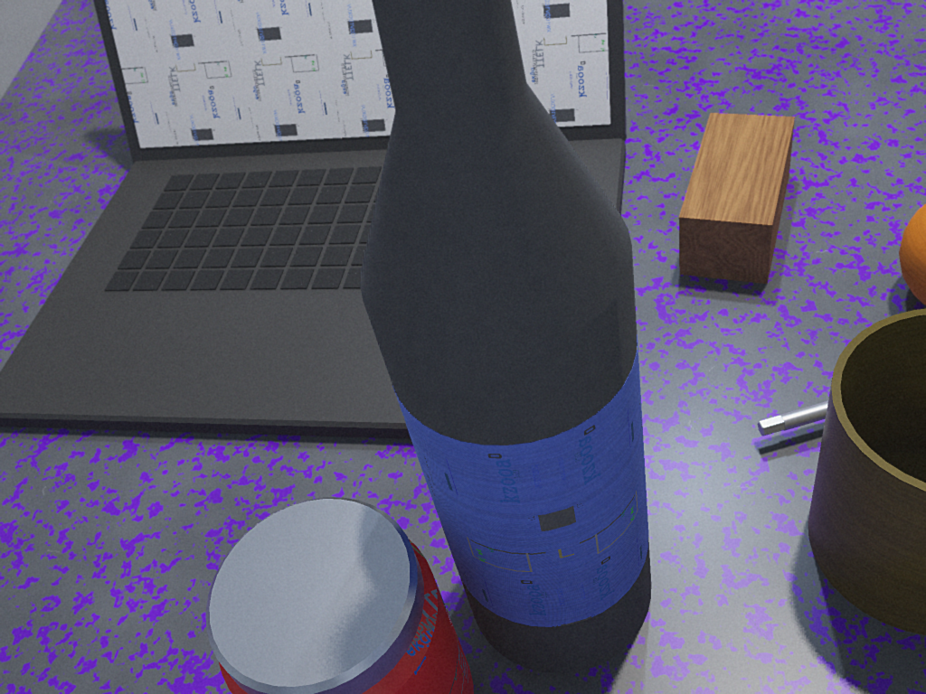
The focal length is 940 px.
- What would you say the width of the block is?
- around 4.9cm
- which of the block and the jar does the camera see from farther away
- the block
